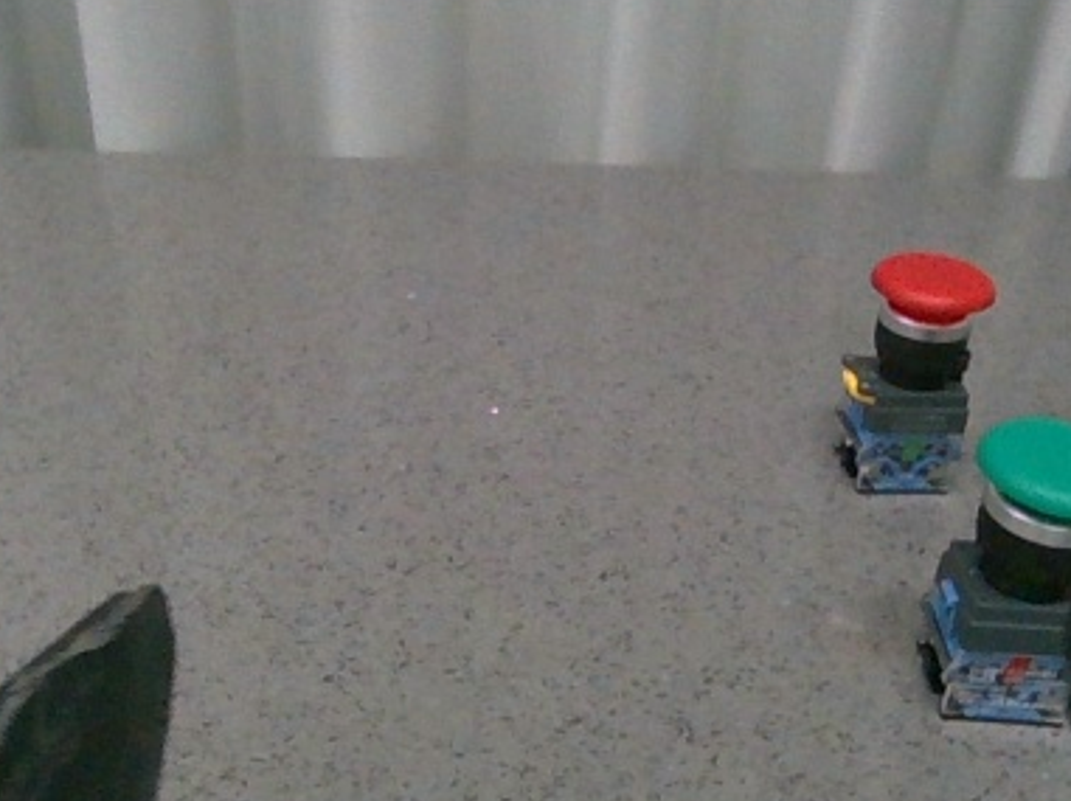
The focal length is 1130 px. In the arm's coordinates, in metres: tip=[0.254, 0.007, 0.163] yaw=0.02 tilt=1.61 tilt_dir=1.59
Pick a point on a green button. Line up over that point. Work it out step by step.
Green button: pixel (1055, 470)
Where the gripper would land: below the image
Gap right in the image ≈ 0.121 m
Gap up in the image ≈ 0.136 m
Image right, in the arm's axes = (cos(yaw), sin(yaw)) = (cos(0.02), sin(0.02)) = (1.000, 0.020)
Image up, in the arm's axes = (-sin(yaw), cos(yaw)) = (-0.020, 1.000)
Move = gap right × image right + gap up × image up = 0.121 × (1.000, 0.020) + 0.136 × (-0.020, 1.000) = (0.118, 0.138) m
Target = tip + move = (0.254, 0.007) + (0.118, 0.138) = (0.372, 0.145) m
Distance to move = √(0.118² + 0.138²) = 0.182 m
Lined up already (within 0.02 m)? 0.182 ≥ 0.02, so no
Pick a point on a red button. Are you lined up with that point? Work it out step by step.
Red button: pixel (931, 288)
Where the gripper would land: below the image
Gap right in the image ≈ 0.127 m
Gap up in the image ≈ 0.235 m
Image right, in the arm's axes = (cos(yaw), sin(yaw)) = (cos(0.02), sin(0.02)) = (1.000, 0.020)
Image up, in the arm's axes = (-sin(yaw), cos(yaw)) = (-0.020, 1.000)
Move = gap right × image right + gap up × image up = 0.127 × (1.000, 0.020) + 0.235 × (-0.020, 1.000) = (0.122, 0.238) m
Target = tip + move = (0.254, 0.007) + (0.122, 0.238) = (0.376, 0.245) m
Distance to move = √(0.122² + 0.238²) = 0.267 m
Lined up (within 0.02 m)? 0.267 ≥ 0.02, so no
